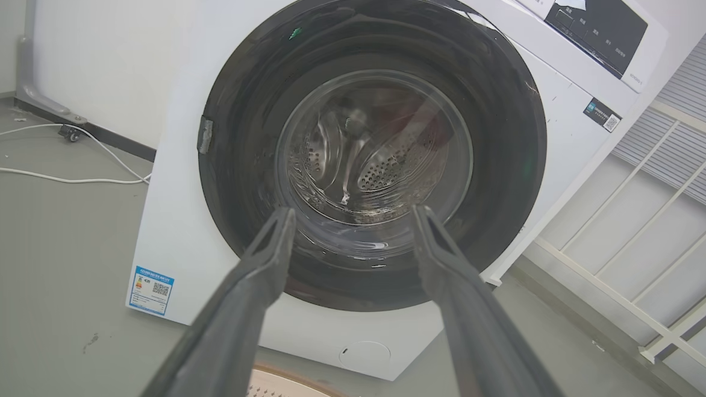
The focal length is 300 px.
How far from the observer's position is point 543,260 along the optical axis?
1.723 m

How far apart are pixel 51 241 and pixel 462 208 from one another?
887mm

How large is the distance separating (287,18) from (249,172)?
21.2 centimetres

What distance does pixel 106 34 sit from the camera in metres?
0.860

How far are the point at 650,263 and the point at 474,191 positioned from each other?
5.500 ft

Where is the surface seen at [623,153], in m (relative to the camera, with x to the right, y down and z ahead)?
(1.367, -0.226, 1.411)

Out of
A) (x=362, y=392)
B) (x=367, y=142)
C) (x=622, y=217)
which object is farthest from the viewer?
(x=622, y=217)

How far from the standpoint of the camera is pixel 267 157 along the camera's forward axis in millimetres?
444

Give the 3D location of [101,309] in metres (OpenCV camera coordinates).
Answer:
(-0.508, 0.226, 0.581)

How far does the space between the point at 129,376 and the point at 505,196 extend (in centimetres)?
71.2

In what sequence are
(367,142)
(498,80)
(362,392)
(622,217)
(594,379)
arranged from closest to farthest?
(498,80) → (367,142) → (362,392) → (594,379) → (622,217)

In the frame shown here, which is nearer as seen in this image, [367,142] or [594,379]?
[367,142]

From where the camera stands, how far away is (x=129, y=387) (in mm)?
494

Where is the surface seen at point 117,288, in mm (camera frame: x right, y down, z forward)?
(-513, 197, 631)

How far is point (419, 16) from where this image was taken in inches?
13.44

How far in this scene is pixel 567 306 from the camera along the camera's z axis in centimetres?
160.6

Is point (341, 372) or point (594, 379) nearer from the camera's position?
point (341, 372)

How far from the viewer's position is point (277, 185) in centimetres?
48.1

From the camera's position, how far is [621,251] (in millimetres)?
1462

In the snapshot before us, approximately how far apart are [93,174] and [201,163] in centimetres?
74.1

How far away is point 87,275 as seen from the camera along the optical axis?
0.626 meters

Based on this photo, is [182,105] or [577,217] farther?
[577,217]

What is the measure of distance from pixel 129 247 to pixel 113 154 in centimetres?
45.8
